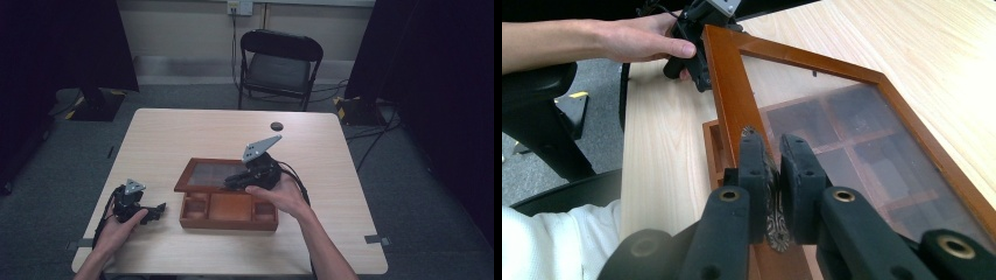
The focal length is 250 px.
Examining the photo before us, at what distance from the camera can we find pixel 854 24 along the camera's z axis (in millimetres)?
415

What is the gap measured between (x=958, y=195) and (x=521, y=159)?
1559 mm

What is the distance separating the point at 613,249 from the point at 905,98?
421 mm

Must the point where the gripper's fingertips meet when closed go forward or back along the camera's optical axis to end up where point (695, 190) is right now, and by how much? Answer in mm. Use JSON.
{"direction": "forward", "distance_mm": 172}

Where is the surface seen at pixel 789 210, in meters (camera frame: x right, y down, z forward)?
(0.014, 0.024, 0.086)

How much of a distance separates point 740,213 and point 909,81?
0.360m

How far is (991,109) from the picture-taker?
0.295 m

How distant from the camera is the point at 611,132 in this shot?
1.213m

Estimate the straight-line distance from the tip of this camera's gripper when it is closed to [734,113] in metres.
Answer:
0.053

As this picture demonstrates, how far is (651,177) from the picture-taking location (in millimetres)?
302

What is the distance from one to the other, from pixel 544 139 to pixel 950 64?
62.4cm

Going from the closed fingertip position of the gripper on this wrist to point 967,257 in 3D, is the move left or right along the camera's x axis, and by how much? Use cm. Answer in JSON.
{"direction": "right", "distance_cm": 3.6}

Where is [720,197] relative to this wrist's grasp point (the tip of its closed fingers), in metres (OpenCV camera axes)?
(-0.016, 0.009, -0.043)

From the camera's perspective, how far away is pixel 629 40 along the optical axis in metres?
0.297

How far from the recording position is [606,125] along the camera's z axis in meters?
1.244

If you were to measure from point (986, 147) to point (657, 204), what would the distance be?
36.2 centimetres

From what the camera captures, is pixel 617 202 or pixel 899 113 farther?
pixel 617 202

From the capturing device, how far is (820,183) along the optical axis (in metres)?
0.077

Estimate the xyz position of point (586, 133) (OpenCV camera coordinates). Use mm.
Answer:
(-792, -30, 1230)

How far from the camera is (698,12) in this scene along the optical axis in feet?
0.920

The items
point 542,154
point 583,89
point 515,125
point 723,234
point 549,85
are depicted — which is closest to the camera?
point 723,234

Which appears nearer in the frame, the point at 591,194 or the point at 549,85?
the point at 549,85

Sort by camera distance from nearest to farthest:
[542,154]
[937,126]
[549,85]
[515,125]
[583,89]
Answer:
[937,126]
[549,85]
[515,125]
[542,154]
[583,89]

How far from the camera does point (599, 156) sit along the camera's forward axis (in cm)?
114.0

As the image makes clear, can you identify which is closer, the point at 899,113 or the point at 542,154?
the point at 899,113

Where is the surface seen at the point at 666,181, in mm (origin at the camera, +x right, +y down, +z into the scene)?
(-95, 49, 295)

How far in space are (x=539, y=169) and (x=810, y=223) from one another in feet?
4.647
